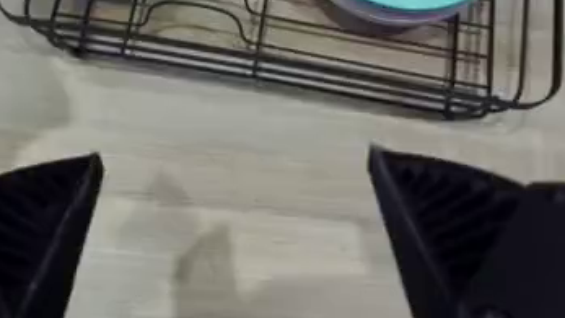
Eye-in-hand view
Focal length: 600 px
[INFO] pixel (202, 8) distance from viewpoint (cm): 50.1
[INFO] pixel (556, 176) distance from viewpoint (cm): 50.3
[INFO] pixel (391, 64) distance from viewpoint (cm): 50.9
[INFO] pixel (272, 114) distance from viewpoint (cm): 48.9
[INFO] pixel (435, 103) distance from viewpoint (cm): 50.5
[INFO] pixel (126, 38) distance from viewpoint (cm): 46.7
